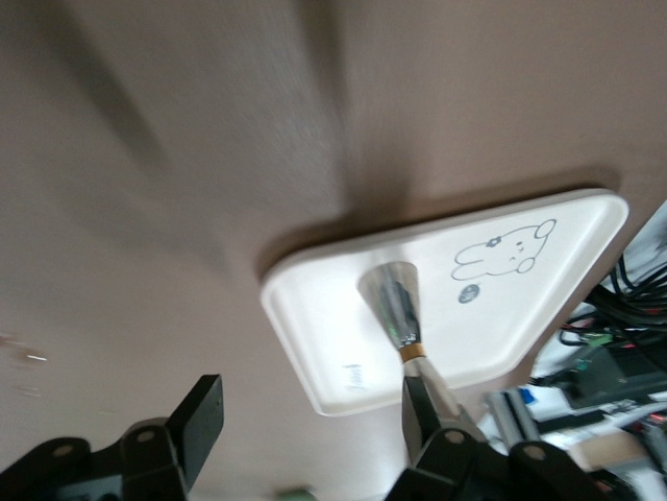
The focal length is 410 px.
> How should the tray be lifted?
Grip its rim and keep it level
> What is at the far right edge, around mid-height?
A bundle of black cables
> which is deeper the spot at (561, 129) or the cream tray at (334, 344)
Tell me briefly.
The cream tray at (334, 344), by depth.
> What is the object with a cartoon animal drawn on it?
It is a white tray with rounded corners.
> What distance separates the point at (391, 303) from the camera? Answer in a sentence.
The camera is 24.6 centimetres from the point at (391, 303).
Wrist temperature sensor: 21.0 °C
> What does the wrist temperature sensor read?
The wrist temperature sensor reads 21.0 °C.
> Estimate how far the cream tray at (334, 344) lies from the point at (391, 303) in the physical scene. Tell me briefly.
Somewhere around 10.0 centimetres.
